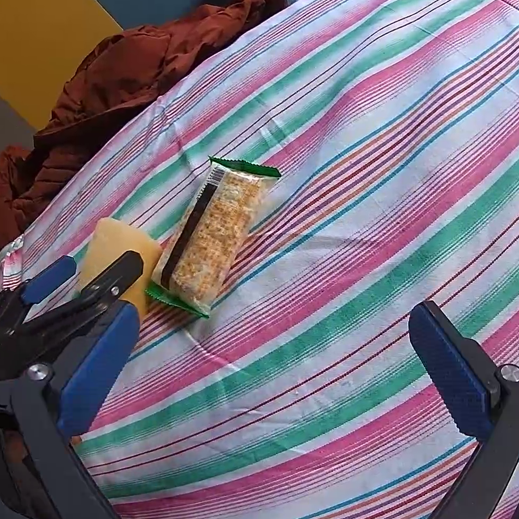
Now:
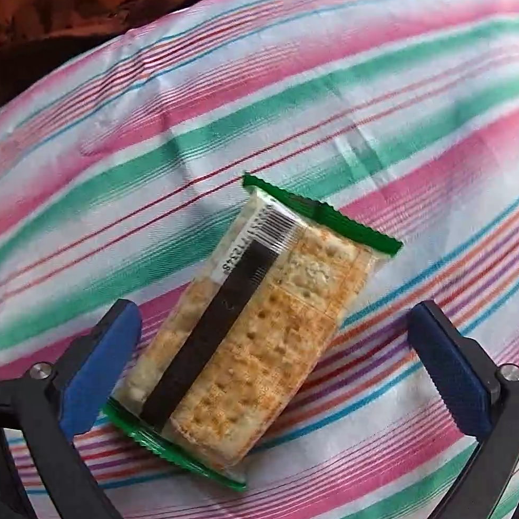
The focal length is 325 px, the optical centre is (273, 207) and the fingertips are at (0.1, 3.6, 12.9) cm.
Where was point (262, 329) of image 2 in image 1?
[211, 221]
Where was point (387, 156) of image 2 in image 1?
[288, 129]
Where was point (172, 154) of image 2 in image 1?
[184, 160]
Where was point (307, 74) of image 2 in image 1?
[248, 98]
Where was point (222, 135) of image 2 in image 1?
[206, 144]
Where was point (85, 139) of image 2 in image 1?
[141, 164]
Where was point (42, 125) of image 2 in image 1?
[117, 162]
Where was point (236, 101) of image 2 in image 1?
[213, 124]
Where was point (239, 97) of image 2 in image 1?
[214, 122]
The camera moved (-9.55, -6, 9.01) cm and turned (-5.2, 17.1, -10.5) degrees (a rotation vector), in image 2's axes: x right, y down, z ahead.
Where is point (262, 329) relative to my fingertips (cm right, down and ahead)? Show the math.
Same point in image 1: (211, 221)
Lens distortion: small
With the camera's turn undone = (211, 221) rotated by (5.2, -17.1, 10.5) degrees = (102, 169)
Parallax in x = 102 - 262 = -160 px
Pixels from centre = 102 - 273 = -171 px
Depth = (focal length × move right - pixels from centre × move ahead) / parallax = (325 × (-9.55) - (-171) × 9.01) / (-160) = (-3103.75 - (-1540.71)) / (-160) = -1563.04 / (-160) = 9.8 cm
Right of the camera ≈ -0.3 cm
Down from the camera ≈ 3.9 cm
From the fingertips = (right, down, depth) - fingertips = (-0.3, 3.9, 9.8) - (0.1, 3.6, 12.9) = (-0.4, 0.3, -3.1) cm
If I closed now, would that point be between the fingertips? maybe
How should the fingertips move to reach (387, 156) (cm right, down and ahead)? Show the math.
Same point in image 1: (288, 129)
Lens distortion: small
With the camera's turn undone = (288, 129) rotated by (5.2, -17.1, 10.5) degrees = (207, 90)
Parallax in x = 207 - 387 = -180 px
Pixels from centre = 207 - 273 = -66 px
Depth = (focal length × move right - pixels from centre × move ahead) / parallax = (325 × (-9.55) - (-66) × 9.01) / (-180) = (-3103.75 - (-594.66)) / (-180) = -2509.09 / (-180) = 13.9 cm
Right of the camera ≈ 5.1 cm
Down from the camera ≈ -2.3 cm
From the fingertips = (right, down, depth) - fingertips = (5.1, -2.3, 13.9) - (0.1, 3.6, 12.9) = (5.0, -5.9, 1.0) cm
If I closed now, would that point be between the fingertips? no
